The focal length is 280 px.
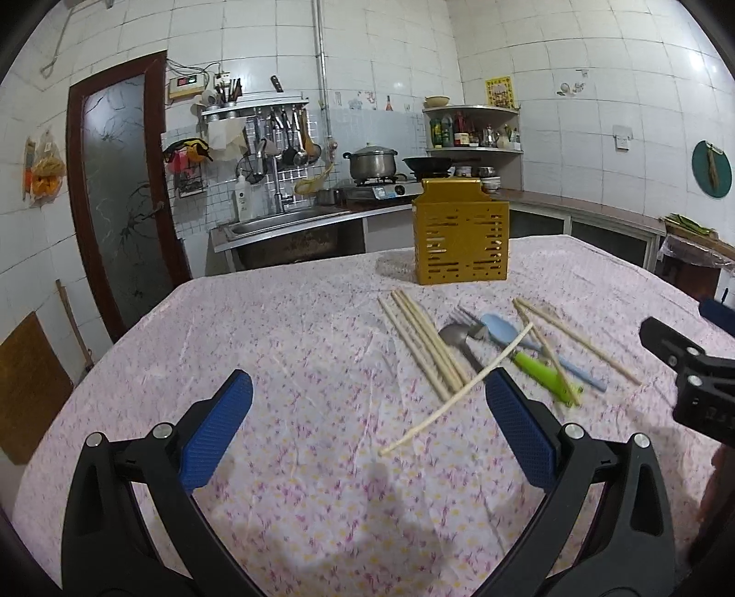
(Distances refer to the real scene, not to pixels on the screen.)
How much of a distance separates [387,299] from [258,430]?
260 millimetres

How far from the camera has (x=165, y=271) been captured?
128.5 cm

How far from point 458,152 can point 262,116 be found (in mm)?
1461

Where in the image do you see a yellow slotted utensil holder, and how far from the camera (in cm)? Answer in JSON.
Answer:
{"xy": [462, 243], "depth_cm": 42.1}

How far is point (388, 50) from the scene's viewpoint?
4.877 ft

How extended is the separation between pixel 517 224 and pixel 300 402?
5.407 ft

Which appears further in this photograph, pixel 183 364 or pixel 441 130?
pixel 441 130

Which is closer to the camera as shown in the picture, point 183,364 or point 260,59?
point 183,364

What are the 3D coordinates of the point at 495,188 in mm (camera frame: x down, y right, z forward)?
(-774, 949, 1851)

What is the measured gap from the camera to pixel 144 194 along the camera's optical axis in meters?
1.087

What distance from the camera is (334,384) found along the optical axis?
10.35 inches

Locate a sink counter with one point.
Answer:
[284,220]

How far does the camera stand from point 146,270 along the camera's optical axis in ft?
4.015

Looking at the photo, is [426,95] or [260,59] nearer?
[260,59]

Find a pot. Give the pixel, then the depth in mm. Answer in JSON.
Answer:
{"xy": [372, 160], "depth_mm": 1318}

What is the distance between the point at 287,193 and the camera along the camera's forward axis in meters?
1.458

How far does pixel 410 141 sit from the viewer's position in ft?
6.054

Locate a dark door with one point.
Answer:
[119,193]

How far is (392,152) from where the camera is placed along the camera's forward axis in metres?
1.341

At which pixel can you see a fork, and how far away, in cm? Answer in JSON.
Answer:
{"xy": [469, 317], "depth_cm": 33.6}

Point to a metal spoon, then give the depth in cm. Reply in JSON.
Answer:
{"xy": [455, 337], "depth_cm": 30.8}

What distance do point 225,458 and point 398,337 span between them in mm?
224

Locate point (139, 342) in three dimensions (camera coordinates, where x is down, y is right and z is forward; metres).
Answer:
(0.079, -0.358, 0.335)
